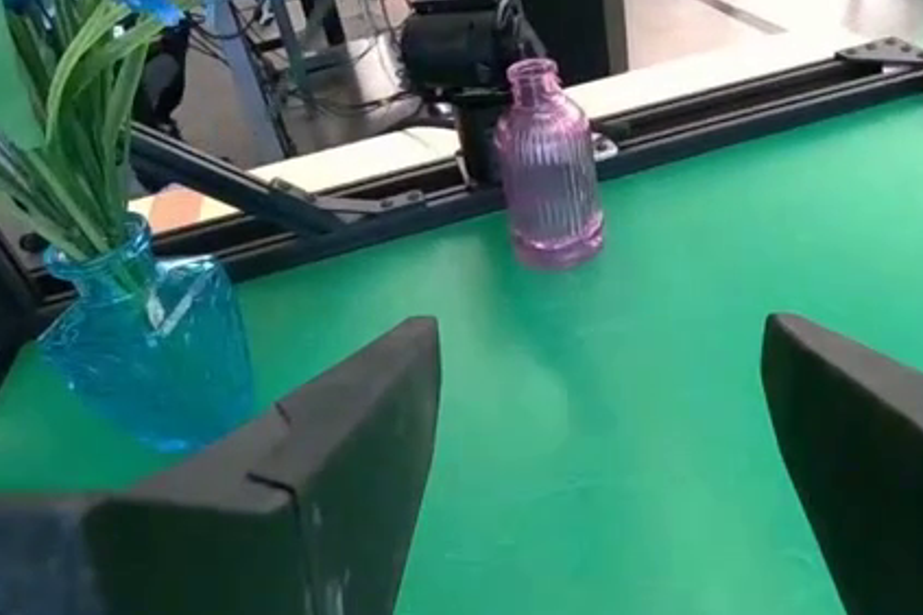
[request] Please estimate how far the blue vase @ [164, 345] lies ahead of the gripper tips along its pointing axis.
[reply] 7.7 inches.
[request] Should you shift left or right to be lined up with the blue vase @ [164, 345]?
[reply] Left.
[request] What distance along the pointing axis separates the jaws from the purple vase @ [553, 169]?
[reply] 12.4 inches.
